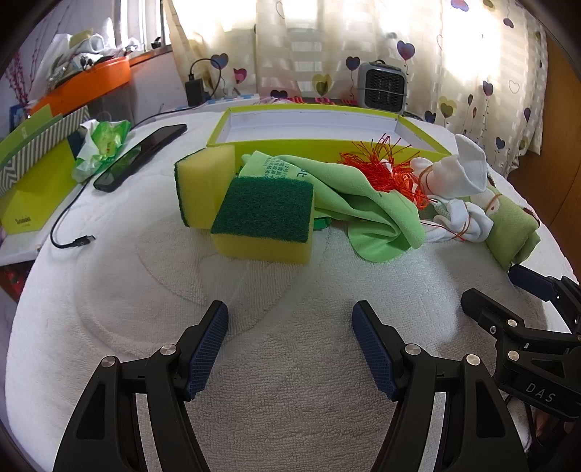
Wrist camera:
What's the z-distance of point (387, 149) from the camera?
I'd estimate 196 mm.
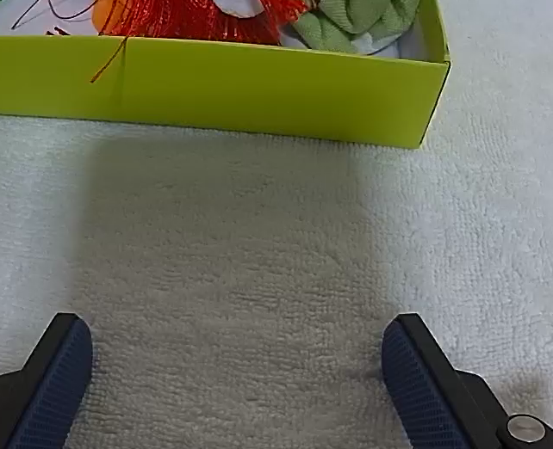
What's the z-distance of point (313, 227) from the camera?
I'd estimate 140 mm.
